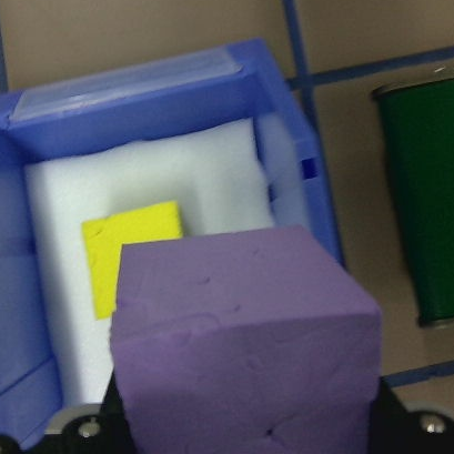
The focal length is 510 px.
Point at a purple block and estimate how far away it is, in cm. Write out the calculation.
Pixel: (244, 334)
Edges: (111, 340), (381, 340)
Apparent span = 381 - 111 = 270 px
Actual span ~ 5.8 cm
Depth = focal length * actual span / apparent span = 510 * 5.8 / 270 = 11.0 cm
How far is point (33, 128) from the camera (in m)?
0.347
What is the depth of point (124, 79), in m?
0.350
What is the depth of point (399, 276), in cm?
39.4
